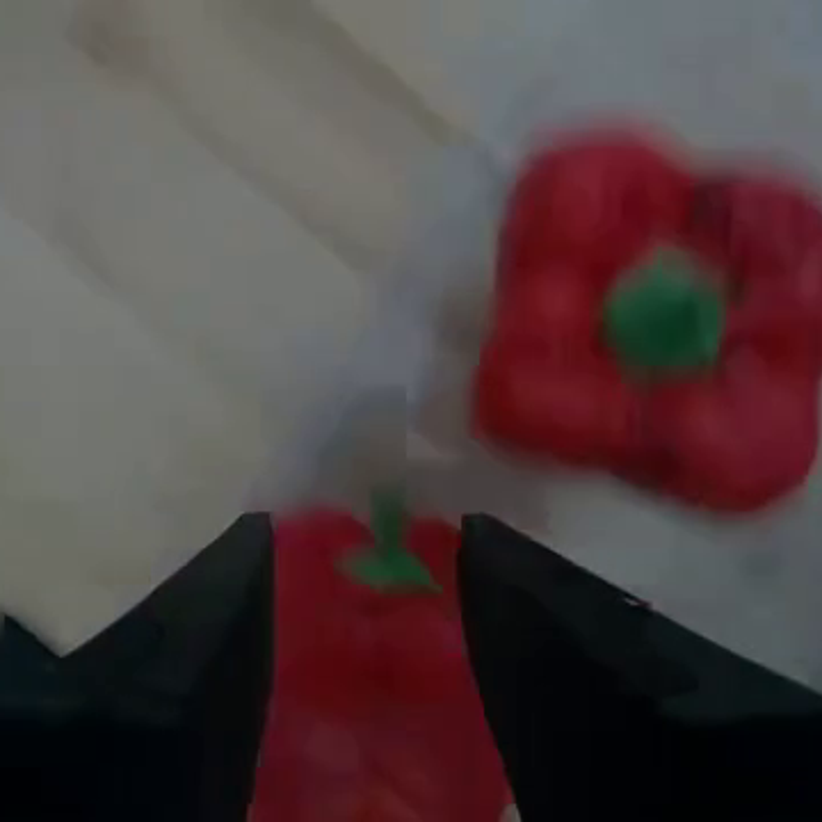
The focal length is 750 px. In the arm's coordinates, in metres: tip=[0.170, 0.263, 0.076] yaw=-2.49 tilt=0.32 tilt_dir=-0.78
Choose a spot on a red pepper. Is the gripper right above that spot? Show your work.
Red pepper: at (371, 672)
Going straight down, the gripper lands at: (362, 473)
Gap right in the image ≈ 0.001 m
Gap up in the image ≈ -0.032 m
Image right, in the arm's axes = (cos(yaw), sin(yaw)) = (cos(-2.49), sin(-2.49)) = (-0.795, -0.606)
Image up, in the arm's axes = (-sin(yaw), cos(yaw)) = (0.606, -0.795)
Move = gap right · image right + gap up · image up = 0.001 · (-0.795, -0.606) + (-0.032) · (0.606, -0.795) = (-0.020, 0.025) m
Goal = tip + move = (0.170, 0.263) + (-0.020, 0.025) = (0.150, 0.288) m
Distance to move = √((-0.020)² + 0.025²) = 0.032 m
Lined up (within 0.02 m)? 0.032 ≥ 0.02, so no
